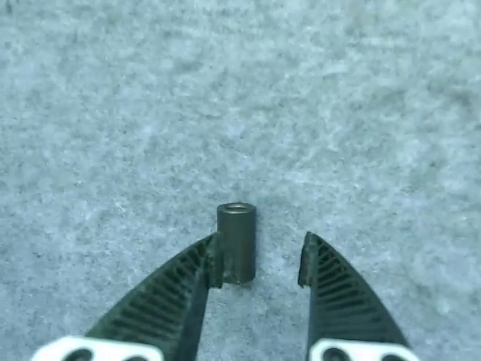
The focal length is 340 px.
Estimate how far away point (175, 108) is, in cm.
16.1
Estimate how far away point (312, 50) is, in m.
0.140
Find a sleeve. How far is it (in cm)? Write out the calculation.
Pixel: (237, 242)
Opposite edges: (236, 202), (236, 283)
Apparent size = 283 - 202 = 81 px
True size ≈ 3.6 cm
Distance = focal length · true size / apparent size = 340 · 3.6 / 81 = 15.1 cm
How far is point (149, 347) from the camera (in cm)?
7.3
